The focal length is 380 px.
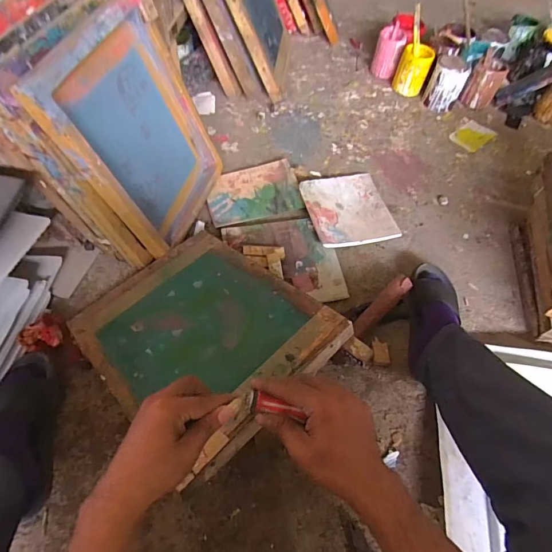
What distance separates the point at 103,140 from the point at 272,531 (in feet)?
2.55

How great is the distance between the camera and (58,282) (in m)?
0.86

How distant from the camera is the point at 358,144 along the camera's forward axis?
1167 mm

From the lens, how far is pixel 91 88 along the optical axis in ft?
2.30

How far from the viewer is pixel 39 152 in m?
0.66

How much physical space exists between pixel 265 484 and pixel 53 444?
390 mm

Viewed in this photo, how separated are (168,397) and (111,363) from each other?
38.0 cm

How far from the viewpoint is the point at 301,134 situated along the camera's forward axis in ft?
3.86

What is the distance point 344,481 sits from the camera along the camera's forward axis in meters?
0.34

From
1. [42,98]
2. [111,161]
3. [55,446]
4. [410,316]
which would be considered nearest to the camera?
[42,98]

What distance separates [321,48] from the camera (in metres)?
1.40

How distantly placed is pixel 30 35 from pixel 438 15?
5.059ft

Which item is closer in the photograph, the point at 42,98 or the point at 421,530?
the point at 421,530

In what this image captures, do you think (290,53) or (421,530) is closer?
(421,530)

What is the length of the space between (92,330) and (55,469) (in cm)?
25.0

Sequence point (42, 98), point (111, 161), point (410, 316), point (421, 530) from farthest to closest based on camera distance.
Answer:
point (410, 316) > point (111, 161) > point (42, 98) > point (421, 530)

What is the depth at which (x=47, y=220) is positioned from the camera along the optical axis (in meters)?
0.76

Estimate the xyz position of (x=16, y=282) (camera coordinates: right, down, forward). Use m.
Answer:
(-0.512, 0.013, 0.752)

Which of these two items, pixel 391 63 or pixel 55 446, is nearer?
pixel 55 446

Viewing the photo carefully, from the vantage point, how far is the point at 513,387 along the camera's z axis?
0.56 m

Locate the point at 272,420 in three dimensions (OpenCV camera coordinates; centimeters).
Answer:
(-0.3, 14.9, 39.3)

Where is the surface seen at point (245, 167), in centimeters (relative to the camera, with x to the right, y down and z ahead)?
(-8.6, -30.9, 108.7)

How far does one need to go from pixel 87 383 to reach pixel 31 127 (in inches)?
18.56
